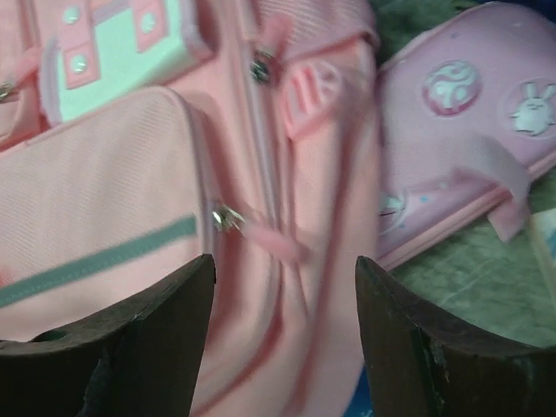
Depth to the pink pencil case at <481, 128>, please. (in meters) 0.202 meters
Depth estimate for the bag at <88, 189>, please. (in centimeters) 21.7 centimeters
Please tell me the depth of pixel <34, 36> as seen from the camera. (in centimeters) 28.6 centimeters
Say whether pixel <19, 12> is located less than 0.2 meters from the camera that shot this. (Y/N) N
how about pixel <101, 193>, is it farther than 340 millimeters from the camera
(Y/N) N
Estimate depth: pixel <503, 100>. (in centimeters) 19.8 centimeters
